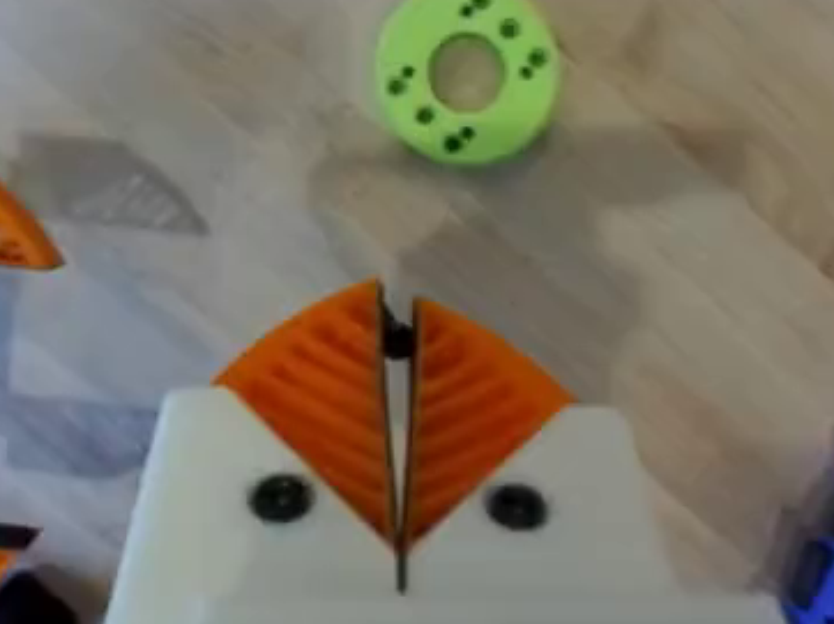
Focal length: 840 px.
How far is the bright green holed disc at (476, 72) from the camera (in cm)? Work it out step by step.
Physical size: about 8.8 cm
Edge pixels: (374, 72), (558, 72)
Apparent size = 558 - 374 = 184 px
Depth = focal length * physical size / apparent size = 840 * 8.8 / 184 = 40.2 cm
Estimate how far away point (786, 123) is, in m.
0.420
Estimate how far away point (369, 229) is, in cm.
43.5
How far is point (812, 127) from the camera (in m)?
0.420
